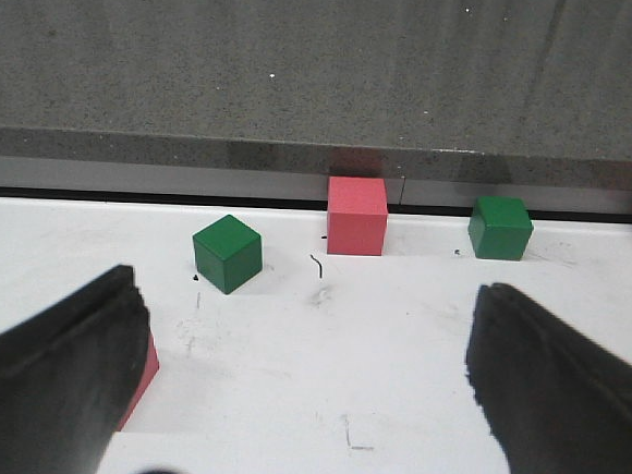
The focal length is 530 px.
If a box is put right beside the pink cube seen at (356, 219) on its right-hand side in the picture, is it horizontally closer to the green cube seen at (226, 246) than the pink cube seen at (356, 219) is?
Answer:
no
Would sliding the green cube seen at (226, 246) a little leftward in the image bring it nearer to the pink cube seen at (356, 219)?
Answer:
no
